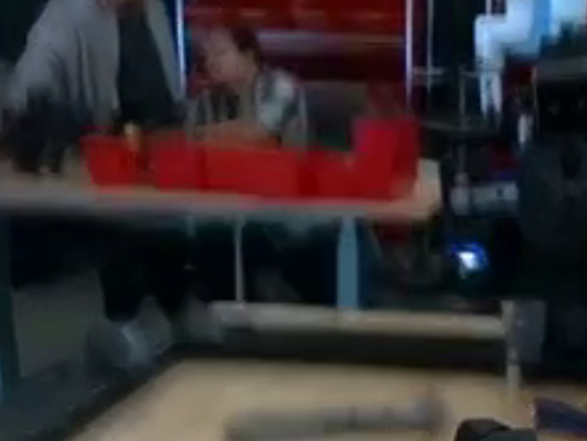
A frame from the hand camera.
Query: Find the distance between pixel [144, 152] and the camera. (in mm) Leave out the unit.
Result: 2413
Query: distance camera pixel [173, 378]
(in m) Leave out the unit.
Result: 0.766
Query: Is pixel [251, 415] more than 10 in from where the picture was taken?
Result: yes
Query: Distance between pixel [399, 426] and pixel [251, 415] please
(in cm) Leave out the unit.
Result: 11.1
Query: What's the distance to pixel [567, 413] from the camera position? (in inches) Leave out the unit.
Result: 24.0
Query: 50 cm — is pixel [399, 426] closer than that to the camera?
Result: no
